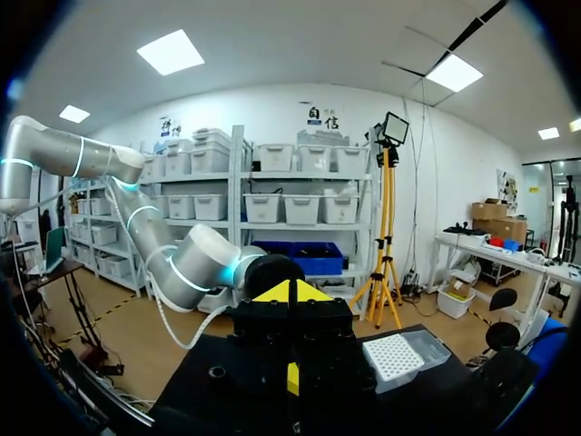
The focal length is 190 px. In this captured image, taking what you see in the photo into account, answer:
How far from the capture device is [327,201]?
148.0 centimetres

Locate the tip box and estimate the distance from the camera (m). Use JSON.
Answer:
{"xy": [399, 357], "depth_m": 0.270}

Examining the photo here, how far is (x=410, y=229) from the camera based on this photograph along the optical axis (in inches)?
81.83

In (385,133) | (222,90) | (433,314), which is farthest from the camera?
(222,90)

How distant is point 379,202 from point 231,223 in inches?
48.21

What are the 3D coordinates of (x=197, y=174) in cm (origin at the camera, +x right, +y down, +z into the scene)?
(-85.5, -33.1, 151.8)

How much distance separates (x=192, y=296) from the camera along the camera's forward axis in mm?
288

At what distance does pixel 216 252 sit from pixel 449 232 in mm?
2287

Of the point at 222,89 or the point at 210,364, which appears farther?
the point at 222,89

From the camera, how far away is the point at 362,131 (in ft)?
6.65

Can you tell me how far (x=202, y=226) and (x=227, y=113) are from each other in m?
2.19

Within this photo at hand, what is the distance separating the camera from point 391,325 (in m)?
1.42

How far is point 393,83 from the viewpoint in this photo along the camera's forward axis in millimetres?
1732

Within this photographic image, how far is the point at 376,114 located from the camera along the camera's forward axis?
6.621ft

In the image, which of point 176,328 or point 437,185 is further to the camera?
point 437,185

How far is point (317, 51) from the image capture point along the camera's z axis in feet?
4.56

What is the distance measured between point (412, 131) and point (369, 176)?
132.4 cm

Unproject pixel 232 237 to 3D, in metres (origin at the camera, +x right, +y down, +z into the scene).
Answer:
(-0.523, 0.213, 1.564)
